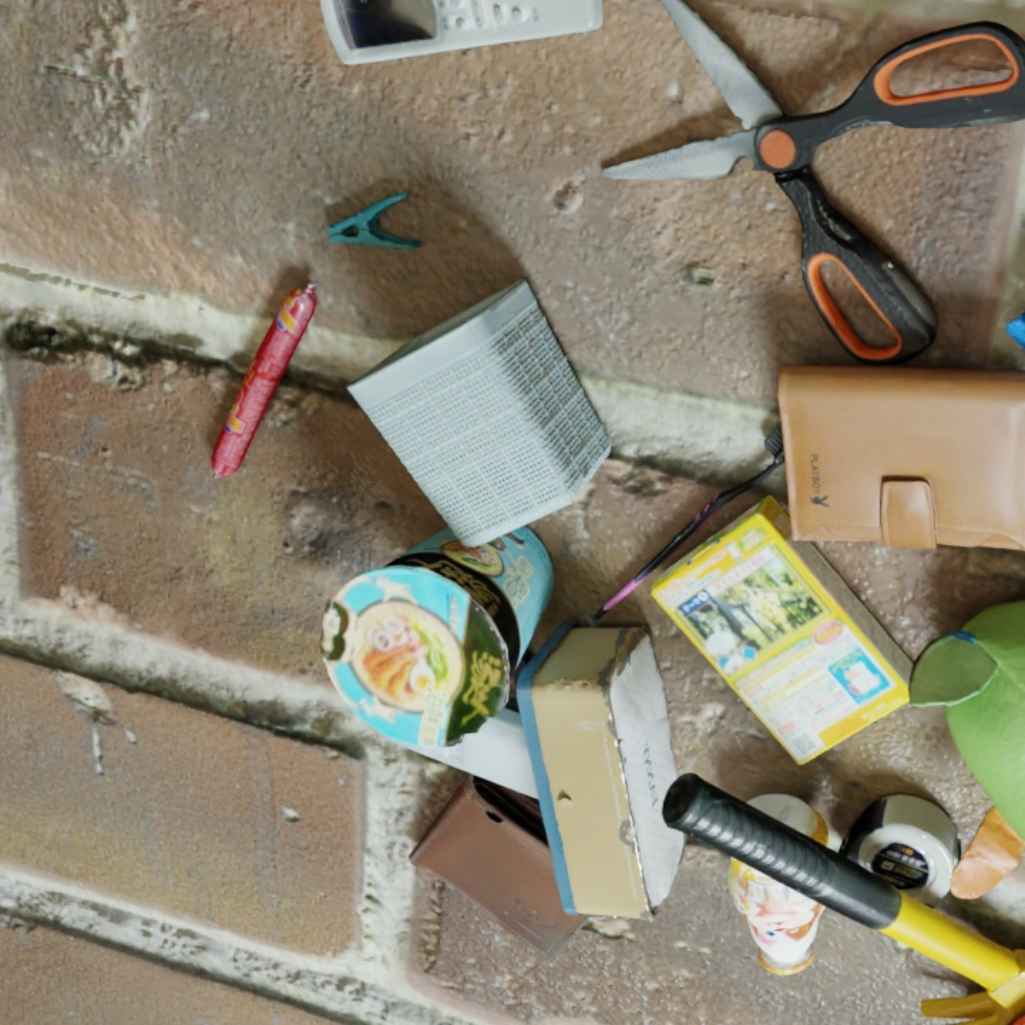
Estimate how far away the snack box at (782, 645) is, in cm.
75.1
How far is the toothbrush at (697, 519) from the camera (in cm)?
75.0
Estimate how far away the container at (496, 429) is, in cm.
71.6
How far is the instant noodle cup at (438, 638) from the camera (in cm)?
75.1
